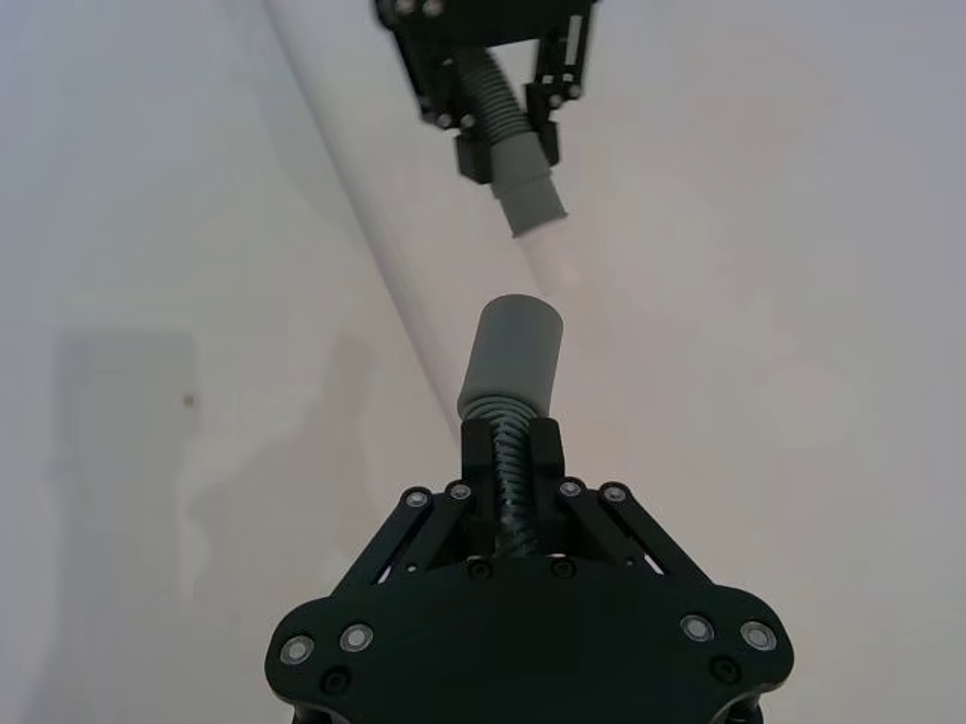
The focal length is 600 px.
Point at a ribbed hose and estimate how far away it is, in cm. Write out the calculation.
Pixel: (501, 119)
Edges: (473, 99), (509, 84)
Apparent size = sqrt((509 - 473)**2 + (99 - 84)**2) = 39 px
True size ~ 1.4 cm
Distance from the camera = focal length * true size / apparent size = 600 * 1.4 / 39 = 21.5 cm
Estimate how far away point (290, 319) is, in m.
0.315
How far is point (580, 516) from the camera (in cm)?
14.4
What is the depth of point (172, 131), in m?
0.311
